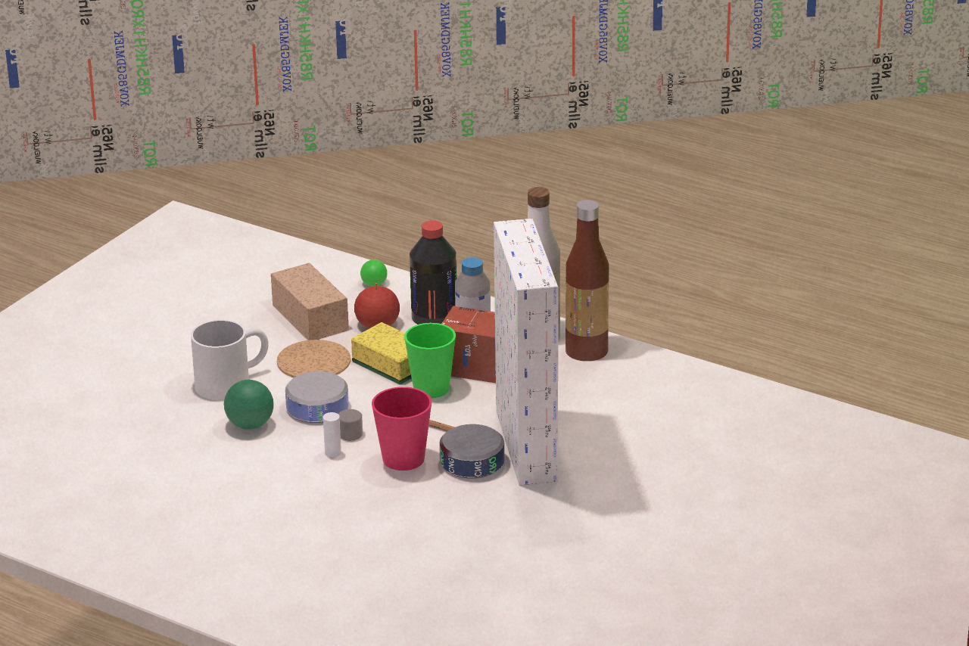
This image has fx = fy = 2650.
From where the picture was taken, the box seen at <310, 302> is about 12.3 feet away.
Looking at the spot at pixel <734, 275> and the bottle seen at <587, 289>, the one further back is the spot at pixel <734, 275>.
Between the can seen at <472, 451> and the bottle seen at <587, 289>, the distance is 1.1 feet.
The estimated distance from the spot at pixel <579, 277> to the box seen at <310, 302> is 1.3 feet.
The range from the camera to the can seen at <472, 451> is 11.3 feet.
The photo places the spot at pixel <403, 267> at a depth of 19.0 feet.
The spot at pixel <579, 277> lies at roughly 11.9 feet from the camera.
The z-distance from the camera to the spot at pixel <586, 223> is 11.8 feet.
